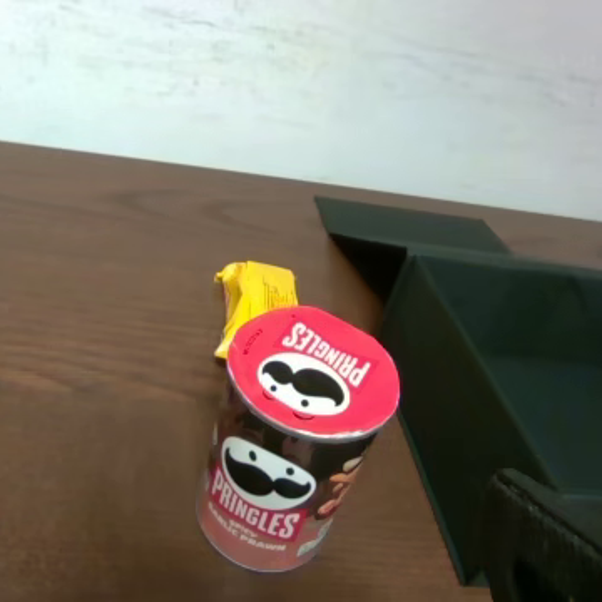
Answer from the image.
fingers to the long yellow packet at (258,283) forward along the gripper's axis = 0.28 meters
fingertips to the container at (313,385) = 0.12 meters
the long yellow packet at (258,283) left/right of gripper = Right
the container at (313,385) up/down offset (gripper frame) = 0.05 meters down
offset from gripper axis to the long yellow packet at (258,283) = 0.02 meters right, then 0.08 meters down
